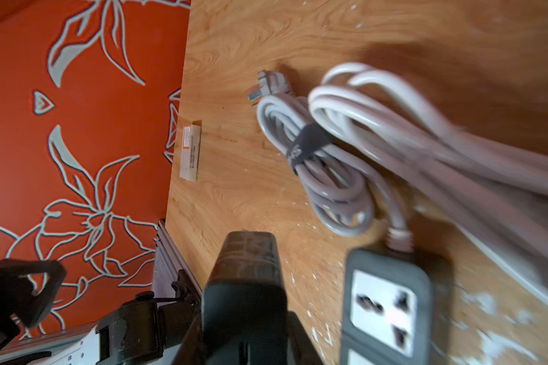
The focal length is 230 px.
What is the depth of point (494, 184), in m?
0.108
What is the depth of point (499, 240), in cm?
10.4
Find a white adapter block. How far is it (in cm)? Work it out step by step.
Position in the image: (383, 303)
Opposite edges: (374, 337), (394, 283)
Size in pixels = √((394 - 374)² + (337 - 283)²) = 58 px
Physical size ≈ 3.6 cm
Depth = focal length × physical size / size in pixels = 230 × 3.6 / 58 = 14.3 cm
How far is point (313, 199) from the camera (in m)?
0.173
